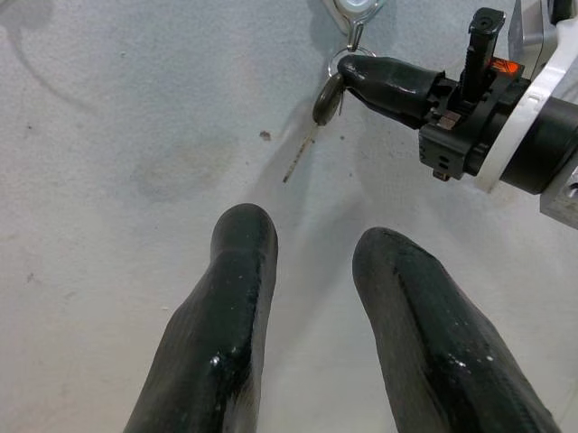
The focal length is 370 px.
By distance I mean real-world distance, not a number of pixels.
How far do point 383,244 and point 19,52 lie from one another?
25.2 centimetres

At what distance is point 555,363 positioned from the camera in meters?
0.478

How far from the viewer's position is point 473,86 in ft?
0.599

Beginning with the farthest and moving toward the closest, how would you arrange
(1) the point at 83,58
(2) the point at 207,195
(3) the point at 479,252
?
(3) the point at 479,252
(2) the point at 207,195
(1) the point at 83,58

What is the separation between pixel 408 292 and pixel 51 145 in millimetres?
266

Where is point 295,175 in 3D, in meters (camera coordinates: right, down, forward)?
(0.003, -0.034, 0.294)

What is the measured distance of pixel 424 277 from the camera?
0.070 m

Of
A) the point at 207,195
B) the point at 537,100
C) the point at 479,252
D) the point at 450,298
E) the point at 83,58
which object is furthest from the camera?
the point at 479,252

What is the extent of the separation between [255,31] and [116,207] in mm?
163

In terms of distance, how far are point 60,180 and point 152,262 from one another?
92mm

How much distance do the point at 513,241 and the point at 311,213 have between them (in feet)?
0.706

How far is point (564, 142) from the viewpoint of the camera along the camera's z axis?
0.167 meters

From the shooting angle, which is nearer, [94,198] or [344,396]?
[94,198]

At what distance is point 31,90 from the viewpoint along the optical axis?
0.756 ft

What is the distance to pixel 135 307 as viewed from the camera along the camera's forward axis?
32.0 cm

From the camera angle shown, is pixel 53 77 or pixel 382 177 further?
pixel 382 177

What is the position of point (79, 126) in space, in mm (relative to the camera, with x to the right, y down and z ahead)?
(-144, -62, 246)

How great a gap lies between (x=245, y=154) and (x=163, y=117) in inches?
2.48

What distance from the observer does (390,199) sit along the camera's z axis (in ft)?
1.058

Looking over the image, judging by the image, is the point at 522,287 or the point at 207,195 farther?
the point at 522,287

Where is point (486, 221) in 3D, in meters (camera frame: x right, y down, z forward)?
(0.186, 0.003, 0.349)

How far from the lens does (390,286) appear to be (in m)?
0.075

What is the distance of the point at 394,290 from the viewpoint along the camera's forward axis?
0.073m
